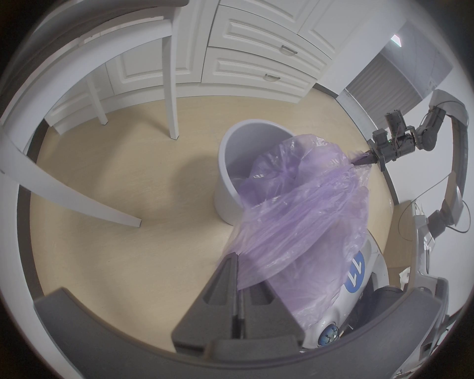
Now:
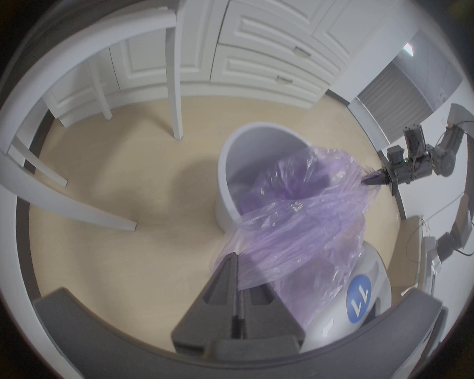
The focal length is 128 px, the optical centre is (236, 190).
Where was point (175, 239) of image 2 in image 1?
[179, 232]
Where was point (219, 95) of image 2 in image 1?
[210, 95]
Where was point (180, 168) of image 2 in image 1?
[179, 166]
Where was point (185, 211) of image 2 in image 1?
[186, 205]
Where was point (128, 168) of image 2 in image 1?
[129, 169]
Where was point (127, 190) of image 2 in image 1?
[129, 189]
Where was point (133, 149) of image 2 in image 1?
[132, 150]
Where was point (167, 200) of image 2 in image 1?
[169, 196]
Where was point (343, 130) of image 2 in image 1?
[332, 122]
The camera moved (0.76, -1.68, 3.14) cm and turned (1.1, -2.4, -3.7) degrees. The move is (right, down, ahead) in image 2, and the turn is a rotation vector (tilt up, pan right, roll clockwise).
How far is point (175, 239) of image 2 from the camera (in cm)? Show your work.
Same point in image 1: (179, 232)
Lens distortion: too large to triangulate
Estimated depth ≈ 31.8 cm
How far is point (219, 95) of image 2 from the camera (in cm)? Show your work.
Same point in image 1: (210, 95)
Lens distortion: too large to triangulate
Estimated depth ≈ 57.3 cm
